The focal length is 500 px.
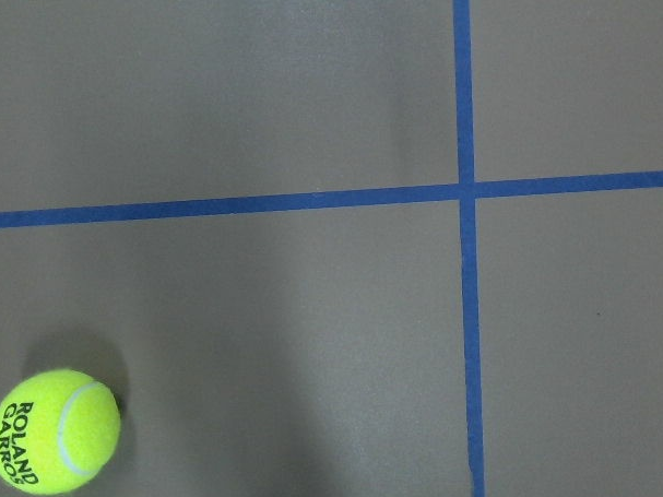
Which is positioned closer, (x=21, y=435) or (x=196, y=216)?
(x=21, y=435)

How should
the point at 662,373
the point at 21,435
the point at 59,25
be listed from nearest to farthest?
the point at 21,435, the point at 59,25, the point at 662,373

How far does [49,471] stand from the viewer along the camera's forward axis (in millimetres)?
270

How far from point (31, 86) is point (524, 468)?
403 millimetres

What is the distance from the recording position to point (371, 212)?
1.052 ft

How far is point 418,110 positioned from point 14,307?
289mm

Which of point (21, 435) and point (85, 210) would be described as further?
point (85, 210)

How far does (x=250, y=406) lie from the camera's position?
1.095 ft

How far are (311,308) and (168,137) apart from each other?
14.2 centimetres

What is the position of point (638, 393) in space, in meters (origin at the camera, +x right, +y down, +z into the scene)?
(0.201, 0.095, 0.333)

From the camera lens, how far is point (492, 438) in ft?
1.10

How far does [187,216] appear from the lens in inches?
12.63

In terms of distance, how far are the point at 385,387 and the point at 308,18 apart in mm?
239

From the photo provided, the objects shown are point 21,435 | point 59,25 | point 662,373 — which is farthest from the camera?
point 662,373

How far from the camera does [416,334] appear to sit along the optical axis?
1.079 ft

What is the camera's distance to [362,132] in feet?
1.03

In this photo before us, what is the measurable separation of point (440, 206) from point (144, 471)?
263 millimetres

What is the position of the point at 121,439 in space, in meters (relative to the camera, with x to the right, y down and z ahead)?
(-0.140, 0.128, 0.336)

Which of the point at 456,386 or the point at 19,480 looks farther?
the point at 456,386

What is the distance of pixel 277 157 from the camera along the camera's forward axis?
0.32 m

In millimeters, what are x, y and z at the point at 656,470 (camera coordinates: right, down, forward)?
(217, 148, 338)

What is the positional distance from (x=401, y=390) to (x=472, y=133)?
6.75 inches

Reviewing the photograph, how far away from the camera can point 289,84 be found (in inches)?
12.29
